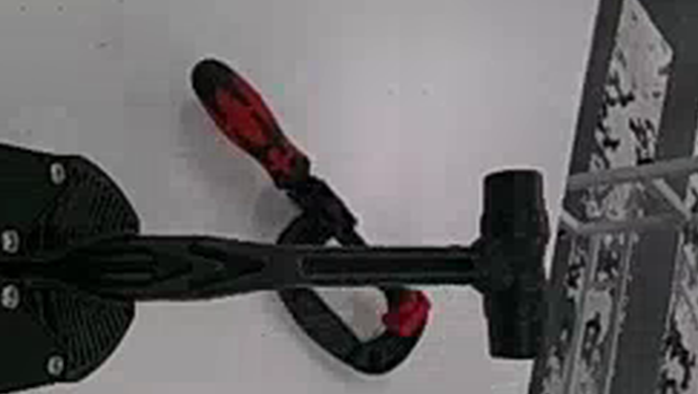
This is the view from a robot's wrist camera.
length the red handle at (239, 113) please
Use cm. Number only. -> 7.5
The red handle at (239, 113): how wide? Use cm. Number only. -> 2.2
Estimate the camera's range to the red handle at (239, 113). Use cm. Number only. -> 29.9
